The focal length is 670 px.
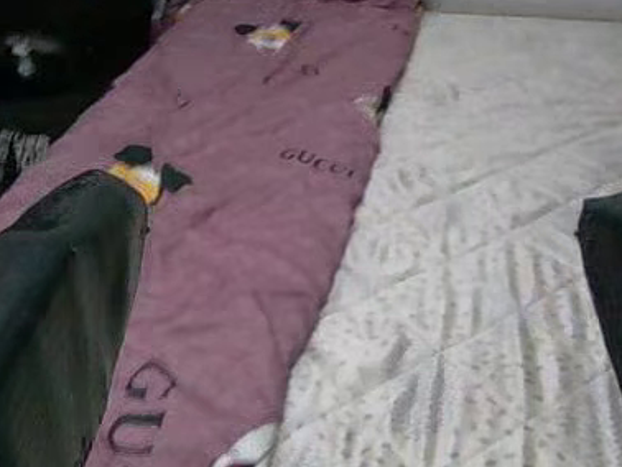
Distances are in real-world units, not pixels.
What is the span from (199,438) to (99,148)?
47.5cm

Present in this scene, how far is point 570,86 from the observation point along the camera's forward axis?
101.2cm

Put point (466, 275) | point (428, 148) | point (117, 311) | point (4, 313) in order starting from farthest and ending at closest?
point (428, 148) → point (466, 275) → point (117, 311) → point (4, 313)

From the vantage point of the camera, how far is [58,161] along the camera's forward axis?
832mm

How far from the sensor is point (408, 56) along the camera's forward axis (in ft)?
3.546

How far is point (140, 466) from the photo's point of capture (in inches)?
19.03

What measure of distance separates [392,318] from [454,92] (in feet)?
1.601

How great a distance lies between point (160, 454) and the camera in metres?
0.489

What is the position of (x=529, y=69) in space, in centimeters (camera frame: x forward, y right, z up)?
(106.3, 35.5, 26.6)

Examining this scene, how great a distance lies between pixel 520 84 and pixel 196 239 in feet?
1.971

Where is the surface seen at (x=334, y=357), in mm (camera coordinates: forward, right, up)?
(593, 21, -107)

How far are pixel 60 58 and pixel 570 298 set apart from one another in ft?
3.041

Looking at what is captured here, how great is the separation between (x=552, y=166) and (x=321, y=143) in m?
0.290

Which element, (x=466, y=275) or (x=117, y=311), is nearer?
(x=117, y=311)

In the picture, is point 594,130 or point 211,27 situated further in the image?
point 211,27

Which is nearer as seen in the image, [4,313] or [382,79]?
[4,313]

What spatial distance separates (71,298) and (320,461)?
471 millimetres

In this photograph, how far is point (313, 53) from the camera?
3.397 ft

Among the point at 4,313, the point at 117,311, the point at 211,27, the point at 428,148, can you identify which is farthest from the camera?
the point at 211,27

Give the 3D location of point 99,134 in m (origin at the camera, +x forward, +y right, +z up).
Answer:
(0.877, -0.280, 0.133)

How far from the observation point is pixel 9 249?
71 millimetres

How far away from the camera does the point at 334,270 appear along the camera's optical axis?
2.212 ft

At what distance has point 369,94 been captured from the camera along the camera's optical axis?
922 mm
